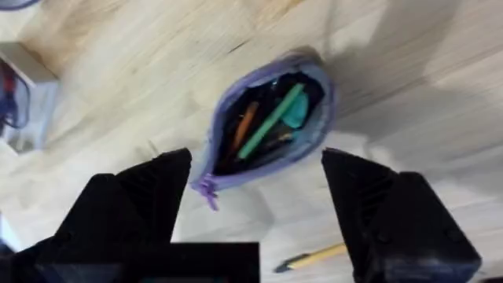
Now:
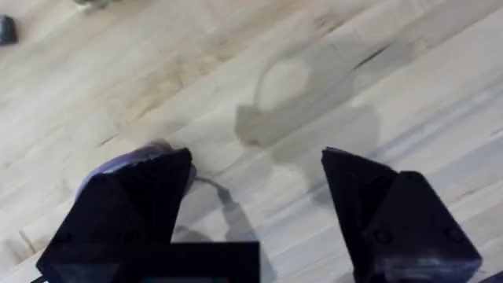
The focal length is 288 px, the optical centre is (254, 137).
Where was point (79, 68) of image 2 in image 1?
out of view
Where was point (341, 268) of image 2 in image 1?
out of view
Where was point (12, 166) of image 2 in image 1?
[139, 72]
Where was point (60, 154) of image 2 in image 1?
[186, 61]
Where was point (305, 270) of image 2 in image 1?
[486, 235]
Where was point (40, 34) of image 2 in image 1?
out of view
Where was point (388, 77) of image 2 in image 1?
out of view
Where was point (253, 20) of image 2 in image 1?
out of view
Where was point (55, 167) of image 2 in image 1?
[181, 76]
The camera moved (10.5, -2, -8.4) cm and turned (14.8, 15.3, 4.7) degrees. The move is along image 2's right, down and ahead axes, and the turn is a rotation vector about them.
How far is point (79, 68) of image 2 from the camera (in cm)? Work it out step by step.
Match in image 1: out of view, so can't triangulate
Depth by eye ≈ 43.8 cm
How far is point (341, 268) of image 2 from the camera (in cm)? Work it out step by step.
Match in image 1: out of view, so can't triangulate
Depth by eye ≈ 41.9 cm
